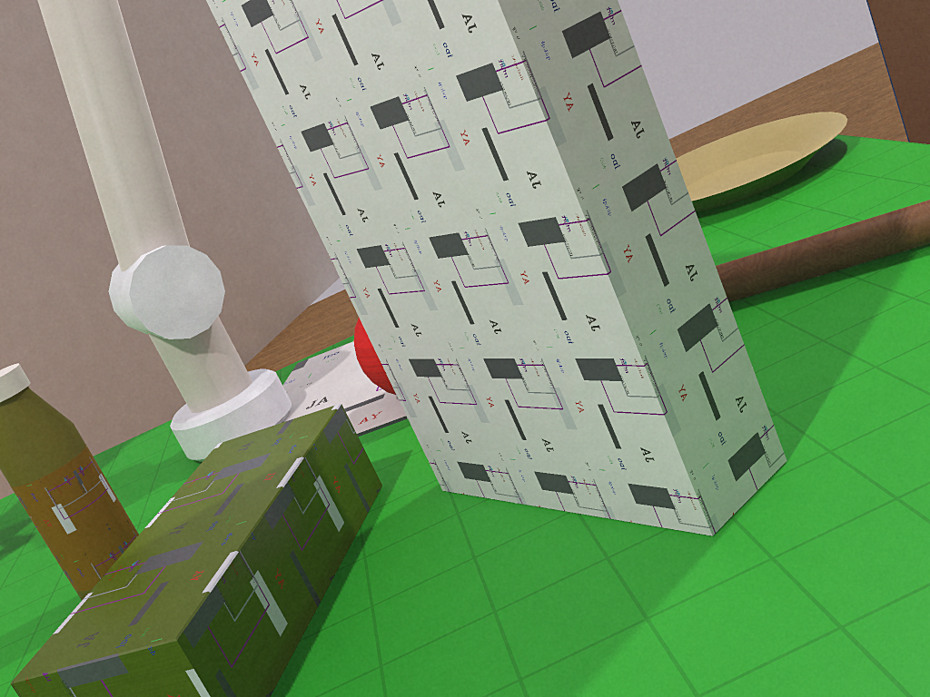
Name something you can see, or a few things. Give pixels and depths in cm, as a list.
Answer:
- plate (755,158): 97.7 cm
- box (219,572): 47.2 cm

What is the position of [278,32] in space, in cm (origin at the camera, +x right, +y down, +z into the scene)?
(-8.5, -14.4, 48.8)

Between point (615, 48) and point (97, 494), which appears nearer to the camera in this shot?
point (615, 48)

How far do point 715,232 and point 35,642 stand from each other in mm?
560

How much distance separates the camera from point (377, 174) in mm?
488

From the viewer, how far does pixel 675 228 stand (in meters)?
0.43

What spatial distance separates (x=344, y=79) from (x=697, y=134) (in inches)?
197.32

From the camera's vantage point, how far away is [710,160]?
100.9 cm

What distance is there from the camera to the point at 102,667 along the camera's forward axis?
44.3 cm

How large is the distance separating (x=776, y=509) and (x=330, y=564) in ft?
0.77

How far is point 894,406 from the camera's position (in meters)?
0.48

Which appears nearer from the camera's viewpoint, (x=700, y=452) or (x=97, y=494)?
(x=700, y=452)

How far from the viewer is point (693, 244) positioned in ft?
1.44

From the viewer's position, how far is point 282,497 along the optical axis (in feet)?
1.76

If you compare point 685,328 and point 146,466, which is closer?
point 685,328

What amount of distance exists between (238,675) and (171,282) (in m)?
0.40

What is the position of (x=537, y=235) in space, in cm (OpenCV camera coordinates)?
(2.9, -4.5, 42.9)

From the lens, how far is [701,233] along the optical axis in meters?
0.44
